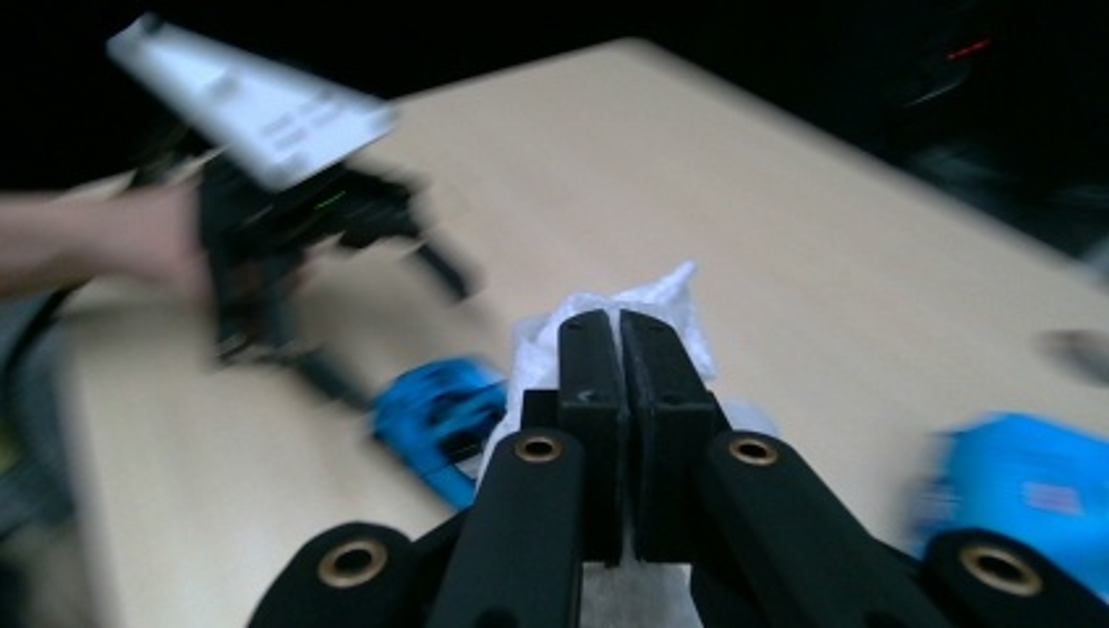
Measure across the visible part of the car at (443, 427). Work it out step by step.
Actual size ≈ 6.4 cm
Endpoints: (409, 464), (497, 371)
Apparent size = √((497 − 409)² + (464 − 371)²) = 128 px
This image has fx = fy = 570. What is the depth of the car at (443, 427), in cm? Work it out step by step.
Depth = focal length × actual size ÷ apparent size = 570 × 6.4 ÷ 128 = 28.5 cm
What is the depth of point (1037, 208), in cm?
157.1
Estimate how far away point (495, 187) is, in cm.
45.6
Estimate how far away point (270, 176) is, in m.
0.219
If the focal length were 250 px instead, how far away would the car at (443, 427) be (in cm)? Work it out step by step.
Depth = focal length × actual size ÷ apparent size = 250 × 6.4 ÷ 128 = 12.5 cm
